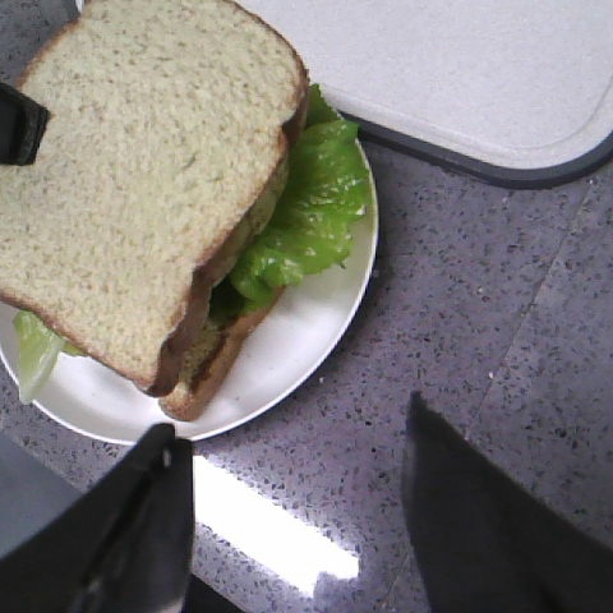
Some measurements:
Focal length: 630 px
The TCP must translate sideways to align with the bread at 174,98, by 4 cm to the left.
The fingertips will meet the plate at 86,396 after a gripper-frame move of 9 cm to the left, 7 cm down and 15 cm forward.
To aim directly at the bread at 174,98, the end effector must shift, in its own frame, up.
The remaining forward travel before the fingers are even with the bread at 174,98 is 15 cm.
